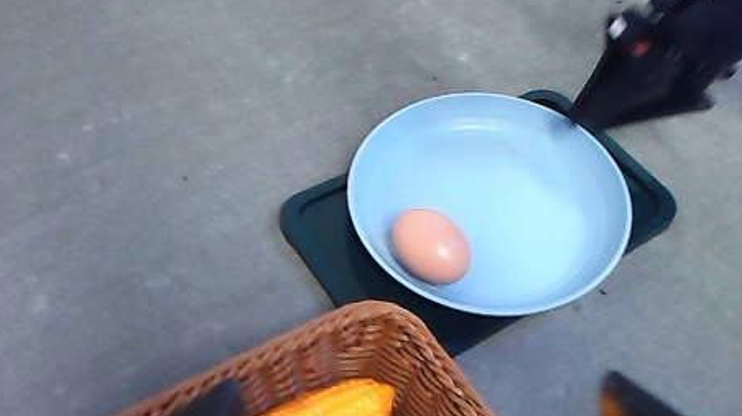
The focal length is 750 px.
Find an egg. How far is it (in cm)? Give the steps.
Location: (431, 247)
Edges: (394, 246), (469, 246)
Span in the image = 469 - 394 = 75 px
True span ≈ 5.1 cm
Distance = focal length * true span / span in the image = 750 * 5.1 / 75 = 51.0 cm
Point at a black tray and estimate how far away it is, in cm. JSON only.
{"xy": [315, 216], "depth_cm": 54.6}
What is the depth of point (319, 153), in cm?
59.2
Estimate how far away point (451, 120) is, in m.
0.60
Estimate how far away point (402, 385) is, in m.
0.43
